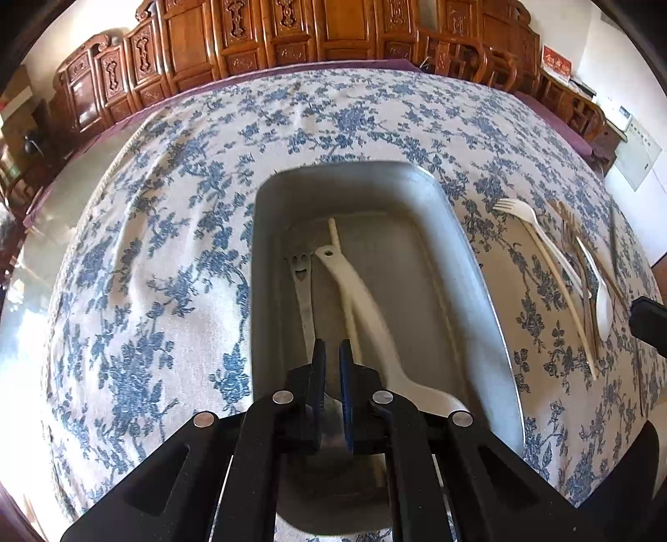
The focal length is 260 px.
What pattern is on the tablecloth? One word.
Floral
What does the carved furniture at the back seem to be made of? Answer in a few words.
Polished brown wood
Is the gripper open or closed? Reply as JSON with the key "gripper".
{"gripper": "open"}
closer to camera: the smiley-handled metal spoon seen at (304, 288) or pixel (246, 140)? Reply in plain English.
The smiley-handled metal spoon seen at (304, 288) is closer to the camera.
